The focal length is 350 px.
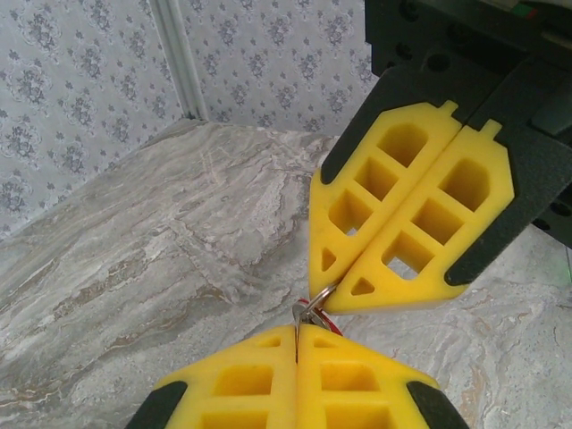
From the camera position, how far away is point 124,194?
0.573m

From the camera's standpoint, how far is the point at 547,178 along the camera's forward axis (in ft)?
0.264

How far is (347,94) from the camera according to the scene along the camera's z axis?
2.245 ft

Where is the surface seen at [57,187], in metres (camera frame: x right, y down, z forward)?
(-0.404, -0.048, 0.603)

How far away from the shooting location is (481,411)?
273mm

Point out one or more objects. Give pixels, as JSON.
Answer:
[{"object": "key", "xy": [310, 315]}, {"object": "keyring", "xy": [321, 296]}]

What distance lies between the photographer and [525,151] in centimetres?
8.3

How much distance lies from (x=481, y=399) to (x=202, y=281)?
0.971 feet

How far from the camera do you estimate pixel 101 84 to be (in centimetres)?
64.6

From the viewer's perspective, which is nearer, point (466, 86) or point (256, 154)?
point (466, 86)

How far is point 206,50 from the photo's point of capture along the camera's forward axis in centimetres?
75.8

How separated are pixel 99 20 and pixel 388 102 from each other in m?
0.712

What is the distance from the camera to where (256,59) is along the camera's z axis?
72.1 cm

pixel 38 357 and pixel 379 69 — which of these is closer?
pixel 379 69

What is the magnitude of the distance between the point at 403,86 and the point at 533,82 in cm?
3.0

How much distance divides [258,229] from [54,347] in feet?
0.853

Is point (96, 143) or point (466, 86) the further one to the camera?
point (96, 143)

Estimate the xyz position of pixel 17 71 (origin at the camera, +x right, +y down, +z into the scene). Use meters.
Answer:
(-0.410, -0.215, 0.521)
